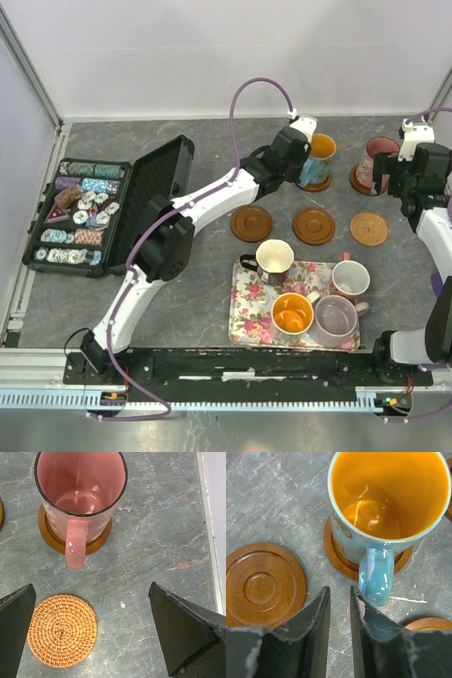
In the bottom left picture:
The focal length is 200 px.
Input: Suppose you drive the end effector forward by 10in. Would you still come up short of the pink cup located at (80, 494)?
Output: No
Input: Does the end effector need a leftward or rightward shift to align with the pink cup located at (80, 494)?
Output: left
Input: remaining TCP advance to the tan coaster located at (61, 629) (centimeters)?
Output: 2.8
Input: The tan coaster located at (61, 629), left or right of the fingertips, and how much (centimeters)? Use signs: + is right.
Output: -4.3
